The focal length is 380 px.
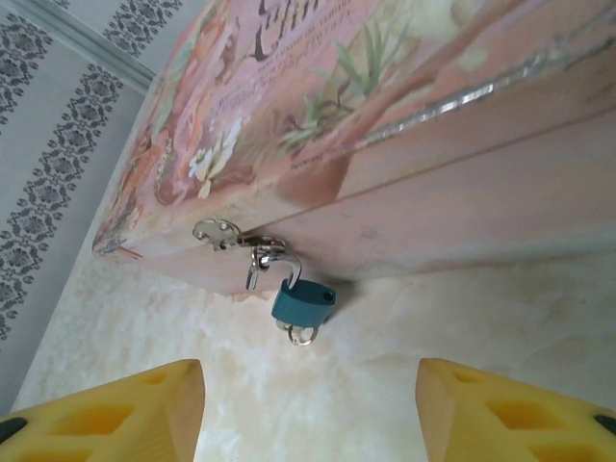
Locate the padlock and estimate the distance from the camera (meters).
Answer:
(303,301), 0.161 meters

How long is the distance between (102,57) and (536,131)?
86.9 cm

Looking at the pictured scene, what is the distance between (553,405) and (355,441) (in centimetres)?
9.9

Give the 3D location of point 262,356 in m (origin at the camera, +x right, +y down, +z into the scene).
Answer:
(-0.025, 0.066, 0.207)

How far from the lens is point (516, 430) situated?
0.198ft

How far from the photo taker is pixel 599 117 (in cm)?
6.6

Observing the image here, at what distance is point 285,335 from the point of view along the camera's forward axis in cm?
20.0

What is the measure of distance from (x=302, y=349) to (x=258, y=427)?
0.05m

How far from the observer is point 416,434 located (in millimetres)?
133

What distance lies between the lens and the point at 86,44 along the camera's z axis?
0.72m

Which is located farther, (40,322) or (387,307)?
(40,322)

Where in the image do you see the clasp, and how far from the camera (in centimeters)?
(217, 232), 13.6 centimeters

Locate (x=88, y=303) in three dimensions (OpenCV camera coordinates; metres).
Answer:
(-0.279, 0.087, 0.476)

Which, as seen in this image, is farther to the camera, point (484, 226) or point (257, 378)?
point (257, 378)

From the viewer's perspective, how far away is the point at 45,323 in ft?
2.10

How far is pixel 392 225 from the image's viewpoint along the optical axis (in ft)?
0.39

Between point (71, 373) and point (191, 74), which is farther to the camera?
point (71, 373)

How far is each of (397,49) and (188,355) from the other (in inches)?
9.45

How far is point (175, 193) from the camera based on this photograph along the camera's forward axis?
0.502 ft
